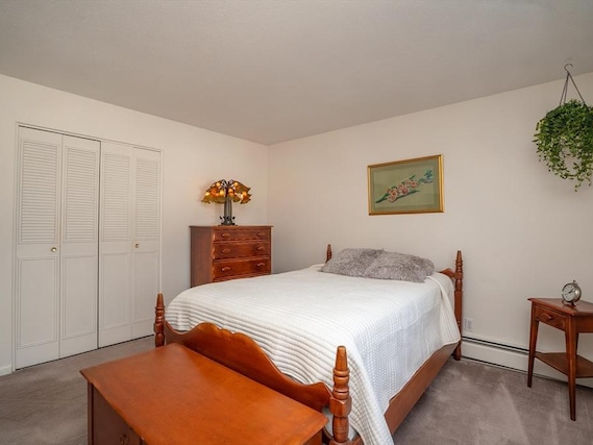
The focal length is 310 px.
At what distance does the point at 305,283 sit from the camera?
8.15ft

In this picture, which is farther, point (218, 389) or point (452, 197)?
point (452, 197)

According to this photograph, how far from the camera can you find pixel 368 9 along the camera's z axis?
1.74 meters

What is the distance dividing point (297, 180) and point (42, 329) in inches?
124

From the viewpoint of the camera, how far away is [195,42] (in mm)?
2092

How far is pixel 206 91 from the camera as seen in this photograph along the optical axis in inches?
113

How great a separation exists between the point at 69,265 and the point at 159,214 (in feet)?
3.19

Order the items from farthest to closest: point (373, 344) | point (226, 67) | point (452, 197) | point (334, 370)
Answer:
point (452, 197), point (226, 67), point (373, 344), point (334, 370)

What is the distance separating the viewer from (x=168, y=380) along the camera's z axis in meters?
1.48

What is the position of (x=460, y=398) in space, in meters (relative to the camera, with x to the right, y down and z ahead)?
(1.14, 1.23, 2.13)

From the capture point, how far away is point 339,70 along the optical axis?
2.43m

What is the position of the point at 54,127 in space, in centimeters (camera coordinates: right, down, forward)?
(-217, -85, 289)

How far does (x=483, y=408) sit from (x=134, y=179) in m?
3.68

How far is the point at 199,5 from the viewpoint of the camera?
1747mm

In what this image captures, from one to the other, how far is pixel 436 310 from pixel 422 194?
1311mm

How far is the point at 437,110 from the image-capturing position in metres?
3.15

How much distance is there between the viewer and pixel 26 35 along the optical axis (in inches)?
81.8

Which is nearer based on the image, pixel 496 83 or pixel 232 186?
pixel 496 83

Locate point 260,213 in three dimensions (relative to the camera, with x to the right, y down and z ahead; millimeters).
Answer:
(-536, -140, 4675)

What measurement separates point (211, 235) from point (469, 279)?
2.69m

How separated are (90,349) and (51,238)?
113 centimetres

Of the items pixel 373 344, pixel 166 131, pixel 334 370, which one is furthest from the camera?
pixel 166 131

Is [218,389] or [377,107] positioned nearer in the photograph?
[218,389]
